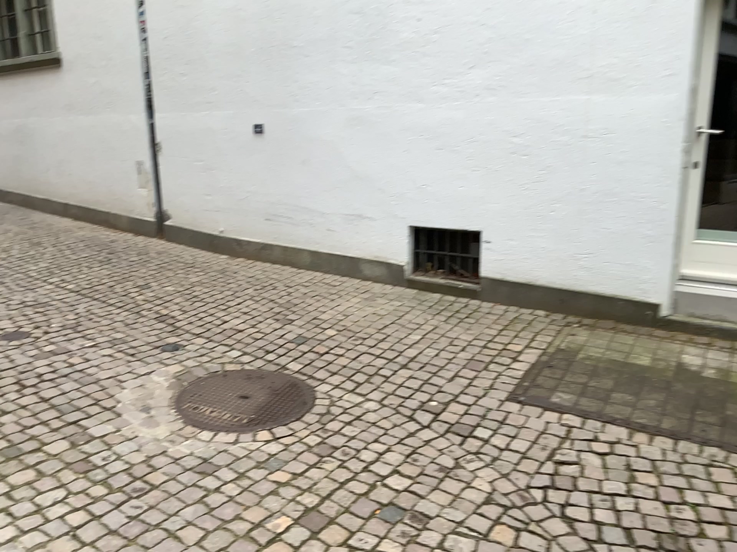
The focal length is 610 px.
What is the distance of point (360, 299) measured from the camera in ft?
15.4

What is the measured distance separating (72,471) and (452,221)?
3044mm

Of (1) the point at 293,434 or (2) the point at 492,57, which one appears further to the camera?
(2) the point at 492,57

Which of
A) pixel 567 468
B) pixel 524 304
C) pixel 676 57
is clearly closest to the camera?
pixel 567 468

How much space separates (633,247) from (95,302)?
3.81 m

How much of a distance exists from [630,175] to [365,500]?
2.70m

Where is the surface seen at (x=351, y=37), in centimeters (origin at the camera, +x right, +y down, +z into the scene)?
(-9, -186, 475)

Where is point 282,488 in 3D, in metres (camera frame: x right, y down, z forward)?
(-0.32, 0.85, 2.44)

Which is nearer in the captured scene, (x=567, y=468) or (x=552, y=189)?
(x=567, y=468)

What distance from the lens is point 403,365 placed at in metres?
3.64

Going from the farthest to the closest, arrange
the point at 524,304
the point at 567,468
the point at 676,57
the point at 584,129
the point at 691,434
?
the point at 524,304 > the point at 584,129 > the point at 676,57 > the point at 691,434 > the point at 567,468

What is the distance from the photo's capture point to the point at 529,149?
4.17 m

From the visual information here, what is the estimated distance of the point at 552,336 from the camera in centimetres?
391

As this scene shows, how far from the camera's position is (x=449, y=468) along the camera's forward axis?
263 cm

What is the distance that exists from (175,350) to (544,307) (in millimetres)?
2509

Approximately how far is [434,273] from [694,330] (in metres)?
1.89

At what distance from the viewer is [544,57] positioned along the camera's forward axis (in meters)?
4.00

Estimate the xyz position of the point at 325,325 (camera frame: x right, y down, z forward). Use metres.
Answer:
(-0.26, 0.34, 4.26)

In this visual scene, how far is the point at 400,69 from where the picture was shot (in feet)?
15.0

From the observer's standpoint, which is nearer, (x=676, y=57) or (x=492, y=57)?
(x=676, y=57)

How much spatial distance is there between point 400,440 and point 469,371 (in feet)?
2.75

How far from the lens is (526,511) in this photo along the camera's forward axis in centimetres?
234

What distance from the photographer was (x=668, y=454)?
2.67m
